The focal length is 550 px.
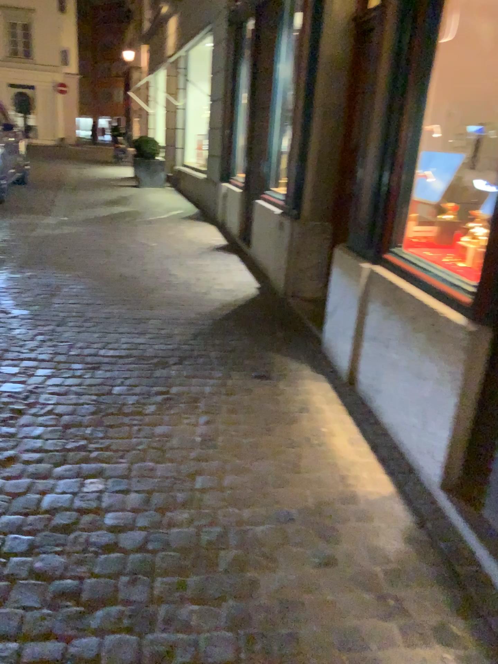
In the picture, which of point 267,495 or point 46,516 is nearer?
point 46,516

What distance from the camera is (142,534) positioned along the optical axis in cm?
194

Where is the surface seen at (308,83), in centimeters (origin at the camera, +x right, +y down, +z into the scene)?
(49, -196, 446)

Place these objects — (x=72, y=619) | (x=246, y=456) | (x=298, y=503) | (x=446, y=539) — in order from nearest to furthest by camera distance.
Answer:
1. (x=72, y=619)
2. (x=446, y=539)
3. (x=298, y=503)
4. (x=246, y=456)

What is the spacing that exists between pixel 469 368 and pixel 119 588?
143 centimetres

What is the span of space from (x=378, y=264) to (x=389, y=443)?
973mm

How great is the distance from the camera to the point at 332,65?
420 centimetres

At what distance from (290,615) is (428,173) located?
7.09 feet

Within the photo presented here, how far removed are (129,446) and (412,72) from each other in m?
2.25

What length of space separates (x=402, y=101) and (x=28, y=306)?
2947 millimetres

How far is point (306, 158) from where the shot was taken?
14.9 ft

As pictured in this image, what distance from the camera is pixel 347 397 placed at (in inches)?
123

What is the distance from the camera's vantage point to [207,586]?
175cm

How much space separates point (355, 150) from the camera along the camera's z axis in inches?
171

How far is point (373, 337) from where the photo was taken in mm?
3020

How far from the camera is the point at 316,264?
15.2 ft

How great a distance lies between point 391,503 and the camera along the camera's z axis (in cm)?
219

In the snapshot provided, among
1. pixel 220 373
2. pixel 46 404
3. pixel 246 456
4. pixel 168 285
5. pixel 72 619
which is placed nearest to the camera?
pixel 72 619

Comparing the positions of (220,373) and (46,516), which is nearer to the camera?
(46,516)

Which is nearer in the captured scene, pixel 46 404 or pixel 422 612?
pixel 422 612

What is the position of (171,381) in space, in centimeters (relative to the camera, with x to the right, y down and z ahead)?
(-44, 32, 314)

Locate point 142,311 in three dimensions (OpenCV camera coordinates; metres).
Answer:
(-0.81, -0.10, 4.24)

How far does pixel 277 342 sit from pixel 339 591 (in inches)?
85.7
